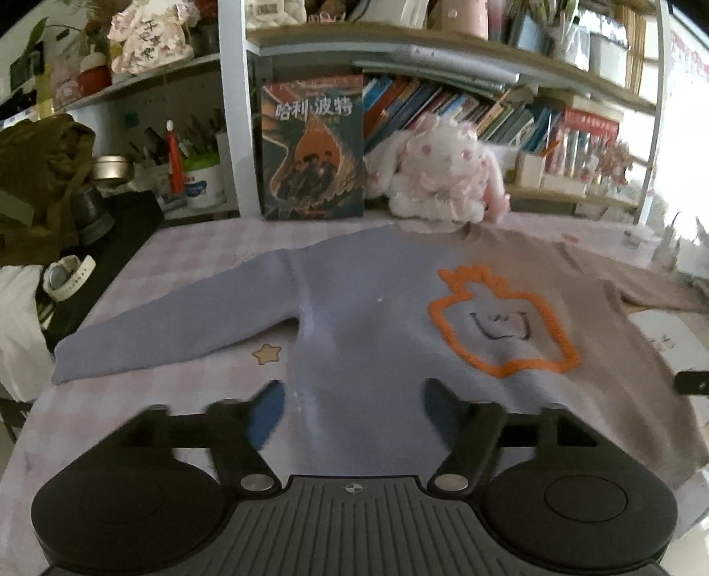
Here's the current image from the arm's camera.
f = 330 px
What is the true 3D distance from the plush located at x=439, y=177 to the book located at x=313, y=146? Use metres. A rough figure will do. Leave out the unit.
0.20

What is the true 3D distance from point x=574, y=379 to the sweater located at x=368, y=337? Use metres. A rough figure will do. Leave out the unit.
0.19

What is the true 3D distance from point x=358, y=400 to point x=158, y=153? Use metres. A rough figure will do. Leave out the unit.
0.73

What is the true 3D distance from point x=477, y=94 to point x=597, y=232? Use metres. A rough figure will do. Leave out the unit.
0.37

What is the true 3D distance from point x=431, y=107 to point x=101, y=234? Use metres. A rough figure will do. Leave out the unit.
0.62

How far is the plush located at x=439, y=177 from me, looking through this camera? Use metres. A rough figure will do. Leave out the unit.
0.47

